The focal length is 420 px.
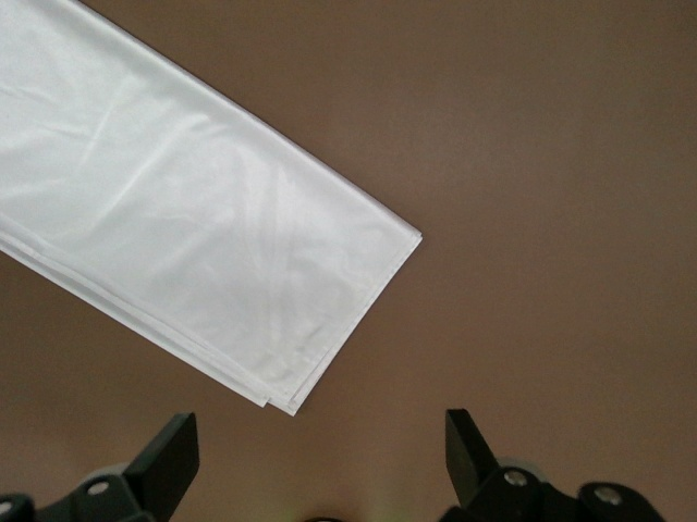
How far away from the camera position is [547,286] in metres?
0.611

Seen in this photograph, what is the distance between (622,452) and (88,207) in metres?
0.895

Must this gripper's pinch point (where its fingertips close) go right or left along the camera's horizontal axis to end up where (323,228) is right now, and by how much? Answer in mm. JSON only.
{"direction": "left", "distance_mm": 28}

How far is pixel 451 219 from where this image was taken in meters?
0.596

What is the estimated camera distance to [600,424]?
0.651 meters

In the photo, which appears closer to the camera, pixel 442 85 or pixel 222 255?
pixel 442 85

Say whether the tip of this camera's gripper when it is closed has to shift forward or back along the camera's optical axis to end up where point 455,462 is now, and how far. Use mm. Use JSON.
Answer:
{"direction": "back", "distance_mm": 28}

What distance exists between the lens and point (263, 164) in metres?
0.587

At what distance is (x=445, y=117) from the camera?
0.570 m

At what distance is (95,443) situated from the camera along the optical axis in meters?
0.682

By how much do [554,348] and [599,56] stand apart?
41.1 centimetres

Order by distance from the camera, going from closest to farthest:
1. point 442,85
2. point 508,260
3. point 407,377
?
point 442,85 < point 508,260 < point 407,377

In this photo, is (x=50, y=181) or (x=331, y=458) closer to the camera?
(x=50, y=181)

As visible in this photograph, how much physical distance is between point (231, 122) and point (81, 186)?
23.9 centimetres

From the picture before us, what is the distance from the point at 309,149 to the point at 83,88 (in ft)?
1.052

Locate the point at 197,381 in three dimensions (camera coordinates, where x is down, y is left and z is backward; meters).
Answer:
(0.185, 0.240, -0.655)

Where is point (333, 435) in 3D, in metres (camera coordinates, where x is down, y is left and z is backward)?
(0.275, 0.028, -0.667)

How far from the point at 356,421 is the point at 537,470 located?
0.989ft

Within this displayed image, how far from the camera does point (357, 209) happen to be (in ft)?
1.951

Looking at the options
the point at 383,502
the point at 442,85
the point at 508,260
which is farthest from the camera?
the point at 383,502

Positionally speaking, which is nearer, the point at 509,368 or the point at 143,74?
the point at 143,74

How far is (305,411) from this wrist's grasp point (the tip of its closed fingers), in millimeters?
530

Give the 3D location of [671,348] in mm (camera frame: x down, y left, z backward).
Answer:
(129, -479, -624)

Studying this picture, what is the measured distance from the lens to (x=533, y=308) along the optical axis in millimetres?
618

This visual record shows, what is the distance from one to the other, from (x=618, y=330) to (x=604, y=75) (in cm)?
36.1

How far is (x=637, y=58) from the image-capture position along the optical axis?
549mm

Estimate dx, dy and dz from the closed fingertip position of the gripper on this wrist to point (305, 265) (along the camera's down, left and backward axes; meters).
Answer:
(-0.055, 0.056, -0.449)
